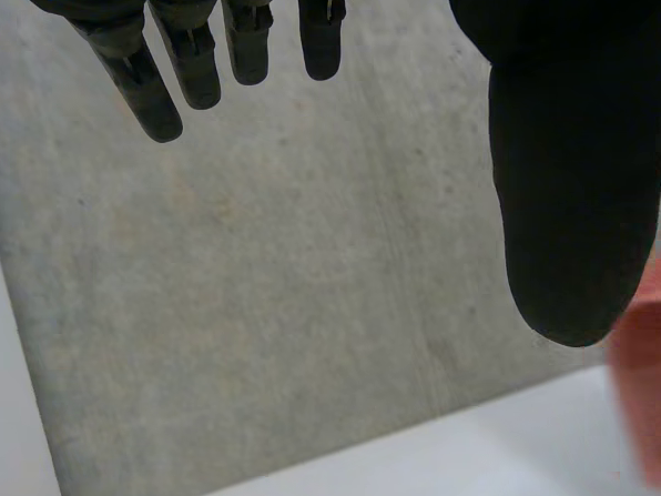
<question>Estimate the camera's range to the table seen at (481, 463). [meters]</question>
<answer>Close to 0.559 m.</answer>
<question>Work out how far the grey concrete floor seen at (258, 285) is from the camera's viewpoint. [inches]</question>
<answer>Estimated at 26.4 in.</answer>
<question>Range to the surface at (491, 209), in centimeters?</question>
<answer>Looks like 71.8 cm.</answer>
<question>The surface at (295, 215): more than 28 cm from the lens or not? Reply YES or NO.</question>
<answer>YES</answer>
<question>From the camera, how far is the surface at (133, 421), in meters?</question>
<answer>0.646 m, roughly.</answer>
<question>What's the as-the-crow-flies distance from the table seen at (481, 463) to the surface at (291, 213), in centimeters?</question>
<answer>Roughly 43.6 cm.</answer>
